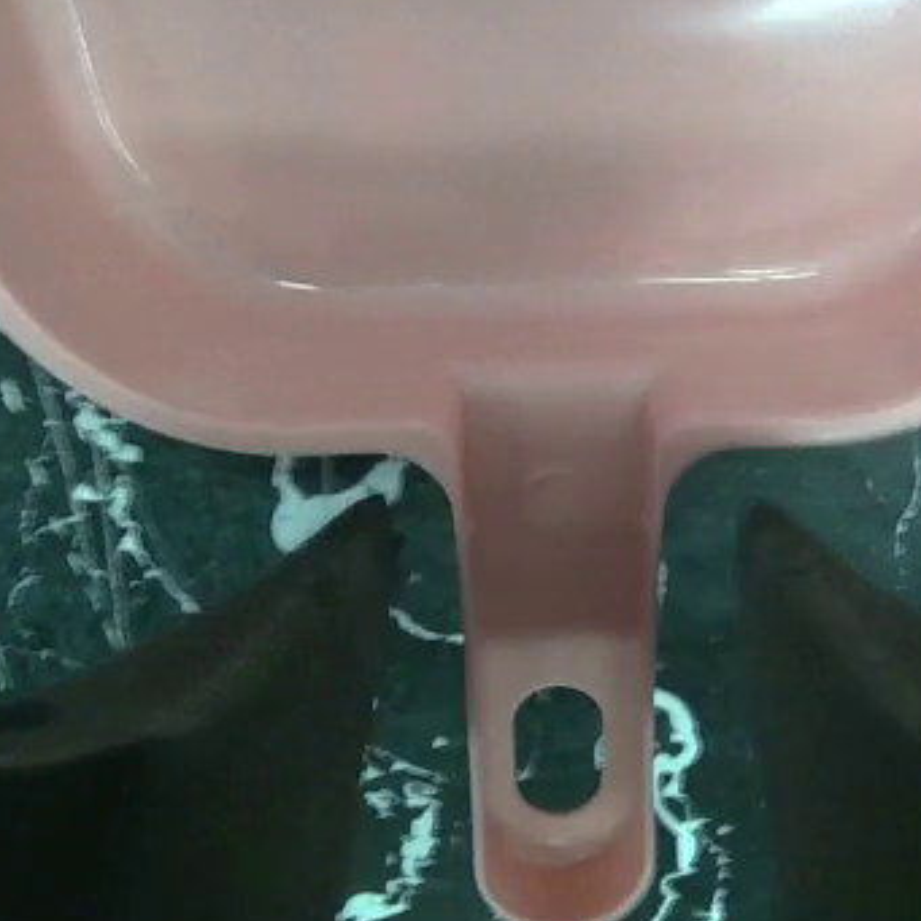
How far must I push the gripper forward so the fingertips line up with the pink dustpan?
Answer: 3.5 cm
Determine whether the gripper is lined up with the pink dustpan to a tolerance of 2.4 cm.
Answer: no
